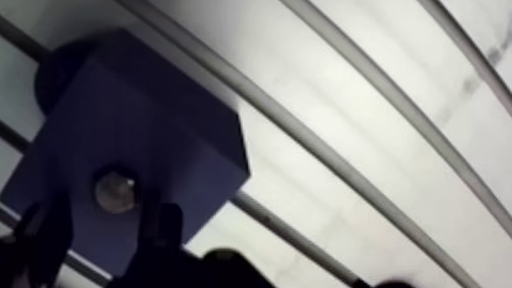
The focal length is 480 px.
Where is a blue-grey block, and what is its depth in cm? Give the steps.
Pixel: (137, 119)
Endpoints: (52, 107), (208, 219)
Size in the image = sqrt((208 - 52)**2 + (219 - 107)**2) = 192 px
Physical size ~ 7.4 cm
Depth = focal length * physical size / size in the image = 480 * 7.4 / 192 = 18.5 cm
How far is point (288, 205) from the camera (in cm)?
26.3
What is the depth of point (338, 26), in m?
0.221
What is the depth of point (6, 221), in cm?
27.5
